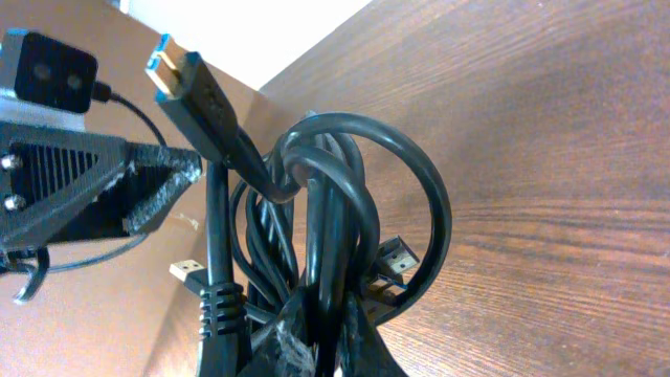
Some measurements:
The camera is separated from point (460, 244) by 25.1 cm.
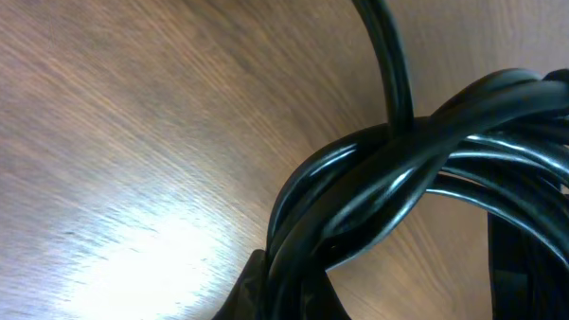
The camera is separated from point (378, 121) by 22.5 cm.
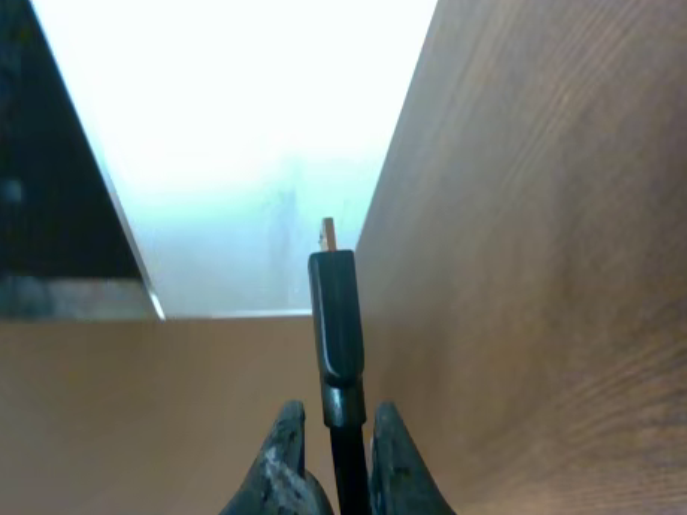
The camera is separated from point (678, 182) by 20.2 cm.
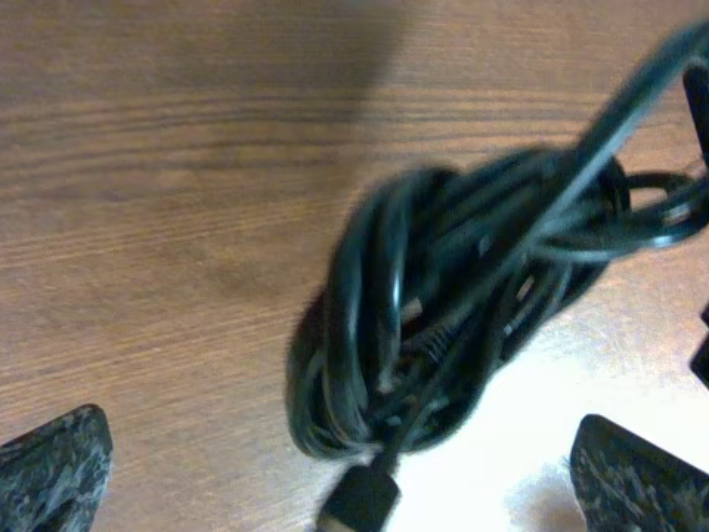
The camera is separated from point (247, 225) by 22.2 cm.
